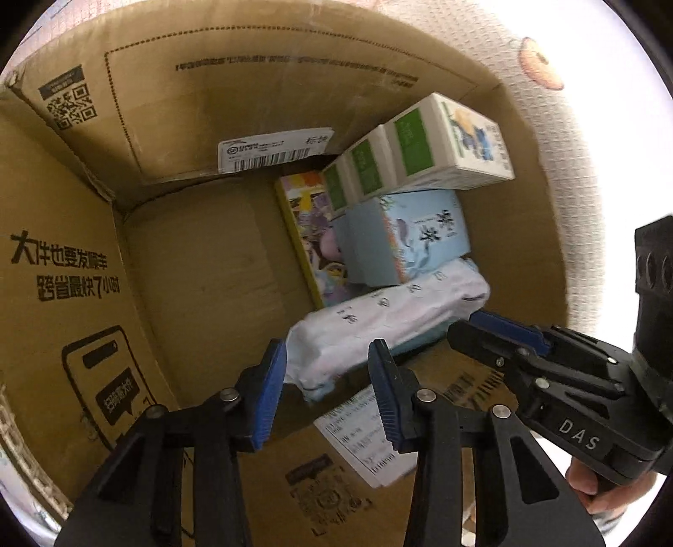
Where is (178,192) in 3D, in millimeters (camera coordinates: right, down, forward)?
(-138, -76, 187)

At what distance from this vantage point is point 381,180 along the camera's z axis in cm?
16.7

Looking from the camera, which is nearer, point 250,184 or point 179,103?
point 179,103

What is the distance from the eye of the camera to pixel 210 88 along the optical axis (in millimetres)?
80

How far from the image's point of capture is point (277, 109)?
0.12 m

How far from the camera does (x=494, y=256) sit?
0.678ft

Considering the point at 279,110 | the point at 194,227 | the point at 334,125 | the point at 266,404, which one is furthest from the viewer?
the point at 194,227

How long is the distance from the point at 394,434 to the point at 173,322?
0.20 m

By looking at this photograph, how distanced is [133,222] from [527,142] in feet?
1.10

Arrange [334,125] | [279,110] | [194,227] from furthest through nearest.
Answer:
[194,227], [334,125], [279,110]

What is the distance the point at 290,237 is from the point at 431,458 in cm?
21.2

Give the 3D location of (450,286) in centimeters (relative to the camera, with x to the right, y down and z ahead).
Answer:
(8.2, 0.5, 17.0)

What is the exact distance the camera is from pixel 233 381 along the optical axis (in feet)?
0.68

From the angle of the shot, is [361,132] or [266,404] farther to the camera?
[361,132]

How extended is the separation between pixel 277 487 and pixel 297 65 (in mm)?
238

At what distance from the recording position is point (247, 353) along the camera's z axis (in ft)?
0.70

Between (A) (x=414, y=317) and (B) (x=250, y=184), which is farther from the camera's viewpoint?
(B) (x=250, y=184)

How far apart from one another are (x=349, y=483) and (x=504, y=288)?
0.21 meters

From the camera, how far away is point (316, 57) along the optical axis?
0.09 m

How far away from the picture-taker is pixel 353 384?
0.25 m

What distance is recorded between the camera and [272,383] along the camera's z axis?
86 millimetres

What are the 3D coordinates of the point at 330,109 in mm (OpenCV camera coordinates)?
(-2, -103, 132)

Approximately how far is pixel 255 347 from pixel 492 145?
25.2 cm
